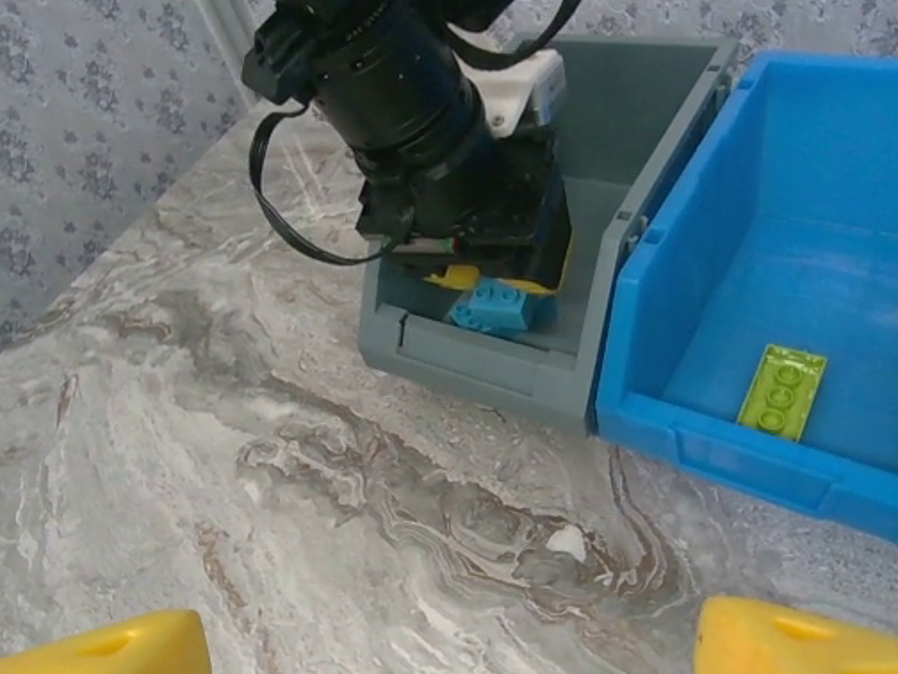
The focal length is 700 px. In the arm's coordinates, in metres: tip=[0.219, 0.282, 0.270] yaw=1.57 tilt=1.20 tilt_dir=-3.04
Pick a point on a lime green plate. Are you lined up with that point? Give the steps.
Lime green plate: pixel (783, 391)
Going straight down, the gripper lands: below the image
Offset right in the image ≈ 0.127 m
Offset up in the image ≈ 0.204 m
Image right, in the arm's axes = (cos(yaw), sin(yaw)) = (cos(1.57), sin(1.57)) = (0.001, 1.000)
Image up, in the arm's axes = (-sin(yaw), cos(yaw)) = (-1.000, 0.001)
Move = offset right × image right + offset up × image up = 0.127 × (0.001, 1.000) + 0.204 × (-1.000, 0.001) = (-0.204, 0.127) m
Goal = tip + move = (0.219, 0.282) + (-0.204, 0.127) = (0.015, 0.409) m
Length of the move = √((-0.204)² + 0.127²) = 0.240 m
Lined up (within 0.02 m)? 0.240 ≥ 0.02, so no
